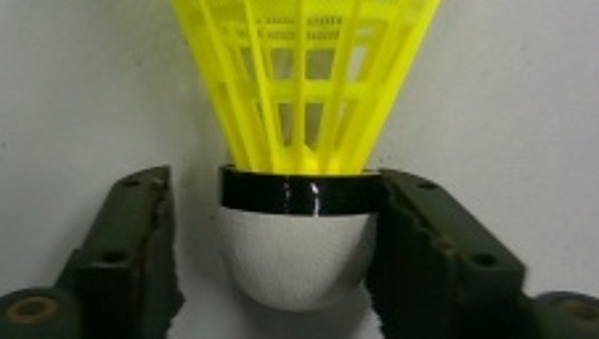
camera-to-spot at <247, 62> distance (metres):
0.078
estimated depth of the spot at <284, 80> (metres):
0.077
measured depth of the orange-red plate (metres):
Orange-red plate not found
